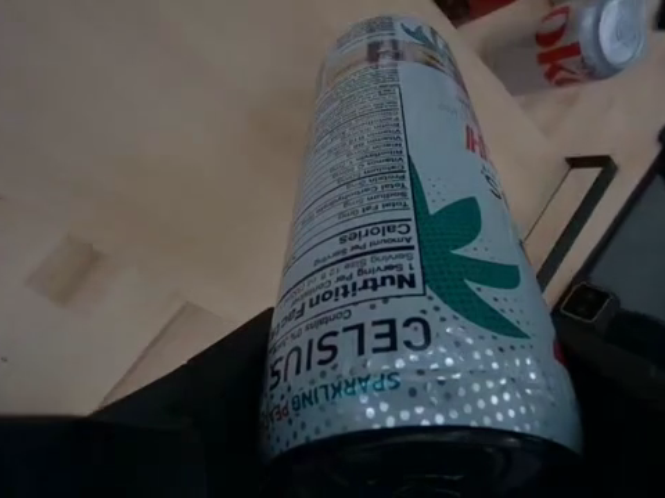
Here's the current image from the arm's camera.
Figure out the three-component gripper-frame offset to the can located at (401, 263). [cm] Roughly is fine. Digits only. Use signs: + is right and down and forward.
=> (0, -3, -2)
